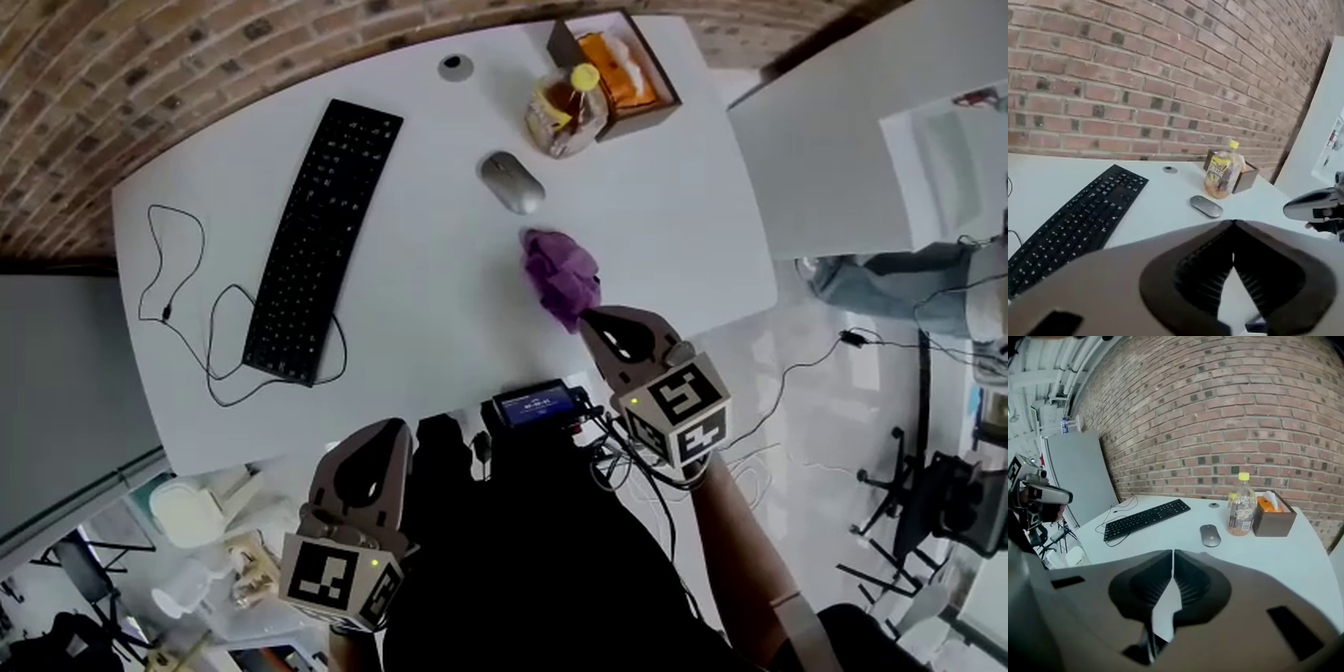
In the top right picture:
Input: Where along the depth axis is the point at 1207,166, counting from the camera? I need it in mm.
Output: Approx. 709mm.
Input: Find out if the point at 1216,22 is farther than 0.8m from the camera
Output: No.
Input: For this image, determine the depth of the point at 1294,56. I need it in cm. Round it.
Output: Approx. 66cm.
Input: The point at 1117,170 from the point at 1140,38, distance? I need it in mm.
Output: Approx. 426mm.
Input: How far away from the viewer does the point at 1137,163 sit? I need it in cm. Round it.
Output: Approx. 66cm.
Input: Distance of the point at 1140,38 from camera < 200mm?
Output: No.
